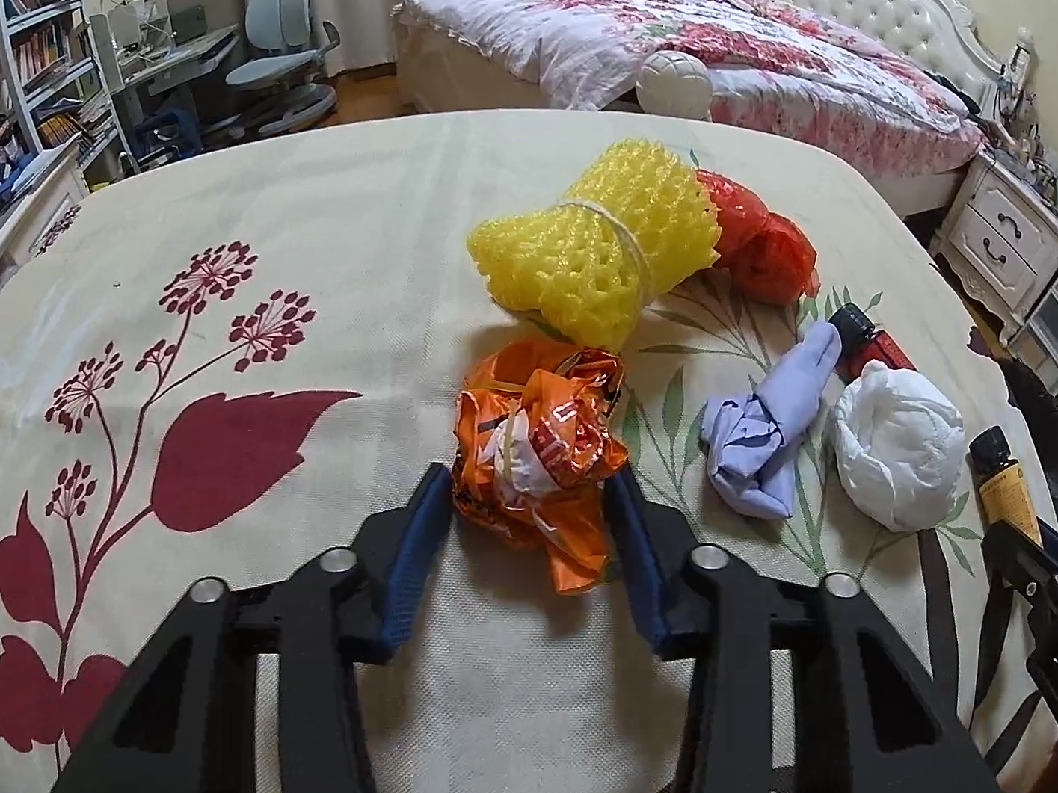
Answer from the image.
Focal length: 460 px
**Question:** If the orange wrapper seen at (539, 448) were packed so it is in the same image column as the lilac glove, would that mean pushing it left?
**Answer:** no

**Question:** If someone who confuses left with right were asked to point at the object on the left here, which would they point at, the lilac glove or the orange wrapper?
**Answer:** the lilac glove

